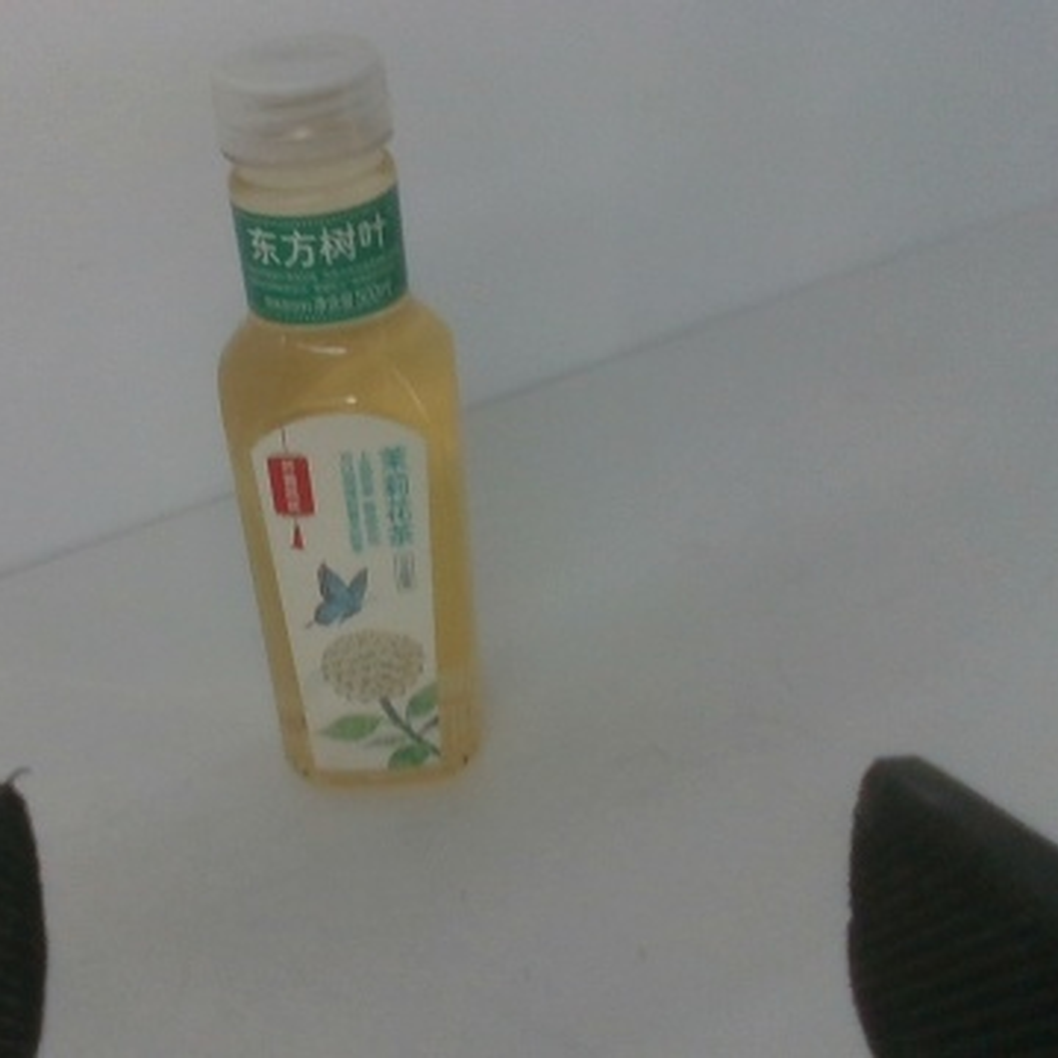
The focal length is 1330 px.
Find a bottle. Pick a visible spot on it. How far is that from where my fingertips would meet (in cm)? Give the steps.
Where the fingertips would meet: pixel (455, 855), depth ≈ 11.9 cm
Bottle: pixel (336, 380), depth ≈ 31.1 cm
Ahead = object depth − fingertip depth = 31.1 − 11.9 = 19.2 cm
Right of the fingertips ≈ -2.2 cm
Down from the fingertips ≈ -6.5 cm
Distance = √(ahead² + right² + down²) = √(19.2² + (-2.2)² + (-6.5)²) = 20.4 cm
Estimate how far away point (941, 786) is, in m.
0.11
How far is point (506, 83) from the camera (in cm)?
51.2
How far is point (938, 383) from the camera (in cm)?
54.8
